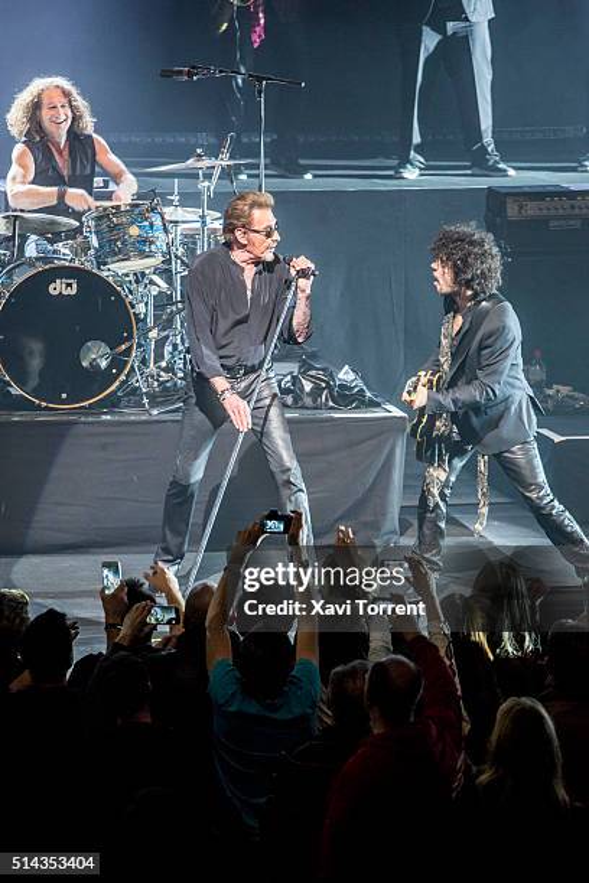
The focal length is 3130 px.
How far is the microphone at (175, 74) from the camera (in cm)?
1684.4
